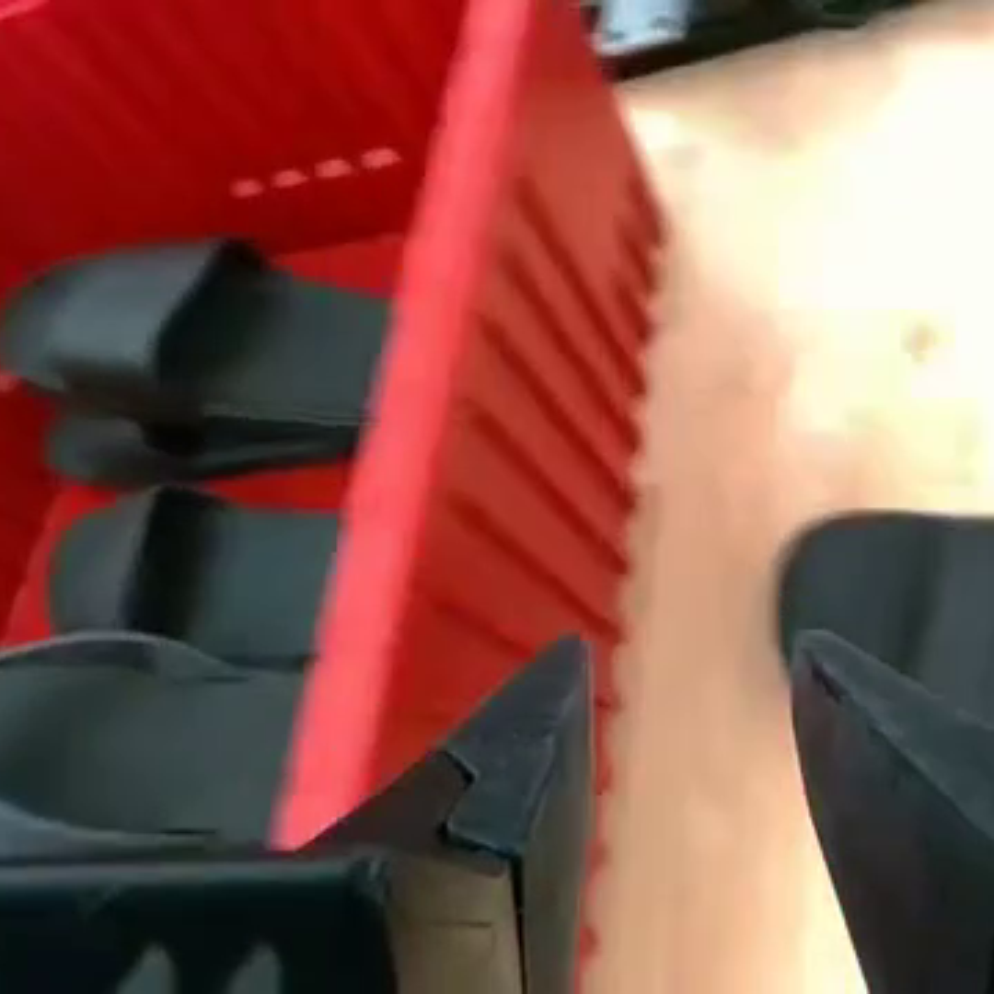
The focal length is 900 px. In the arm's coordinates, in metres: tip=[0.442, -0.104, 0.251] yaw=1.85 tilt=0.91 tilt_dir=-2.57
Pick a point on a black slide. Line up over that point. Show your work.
Black slide: at (189, 567)
Where the gripper would land: (885, 882)
Offset right in the image ≈ -0.323 m
Offset up in the image ≈ 0.160 m
Image right, in the arm's axes = (cos(yaw), sin(yaw)) = (cos(1.85), sin(1.85)) = (-0.276, 0.961)
Image up, in the arm's axes = (-sin(yaw), cos(yaw)) = (-0.961, -0.276)
Move = offset right × image right + offset up × image up = -0.323 × (-0.276, 0.961) + 0.160 × (-0.961, -0.276) = (-0.065, -0.355) m
Goal = tip + move = (0.442, -0.104) + (-0.065, -0.355) = (0.377, -0.459) m
Length of the move = √((-0.065)² + (-0.355)²) = 0.361 m
Lined up before the move (within 0.02 m)? 0.361 ≥ 0.02, so no
